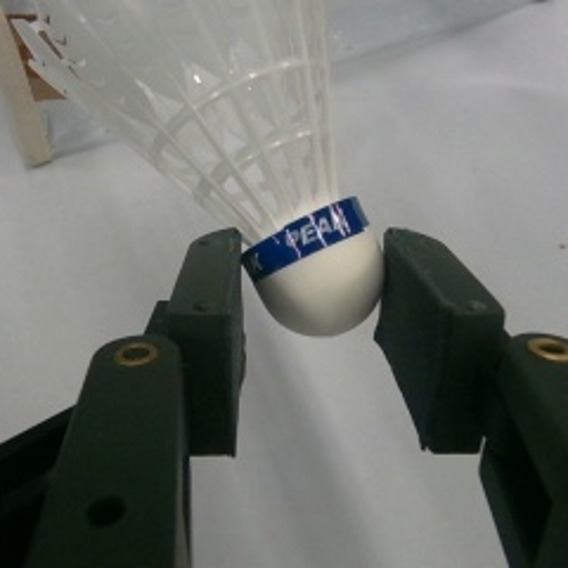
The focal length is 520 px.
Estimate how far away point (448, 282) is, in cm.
8.5
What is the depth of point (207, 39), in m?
0.09
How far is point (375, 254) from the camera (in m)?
0.10
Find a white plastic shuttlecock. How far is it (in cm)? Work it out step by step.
Location: (197, 74)
Endpoints: (177, 181), (325, 39)
Apparent span = sqrt((325 - 177)^2 + (181 - 39)^2) = 205 px
Real span ≈ 4.0 cm
Depth = focal length * real span / apparent span = 520 * 4.0 / 205 = 10.1 cm
